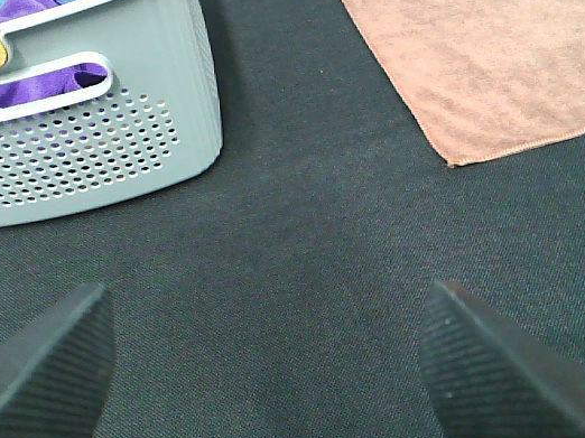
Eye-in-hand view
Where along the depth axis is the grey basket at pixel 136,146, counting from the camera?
The depth is 0.414 m.
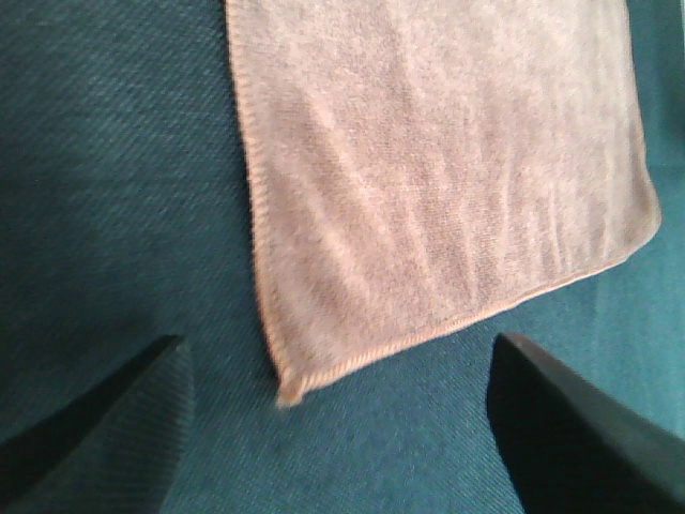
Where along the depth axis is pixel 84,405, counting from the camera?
The depth is 0.086 m.
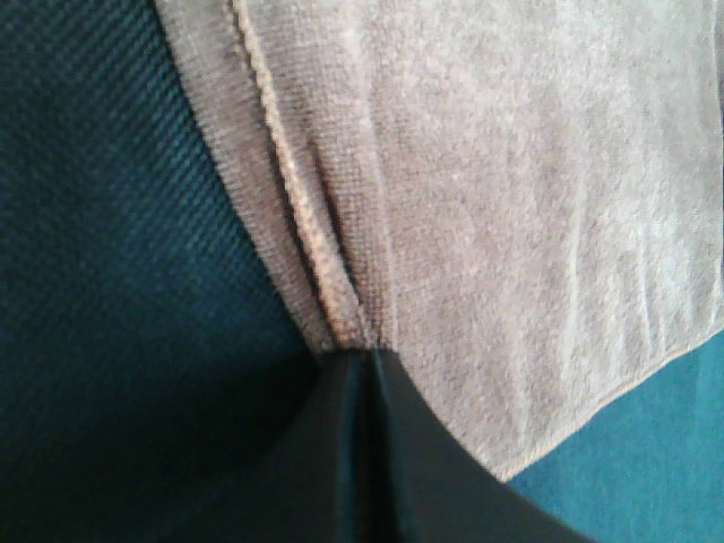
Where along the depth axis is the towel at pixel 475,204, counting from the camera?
The depth is 0.149 m.
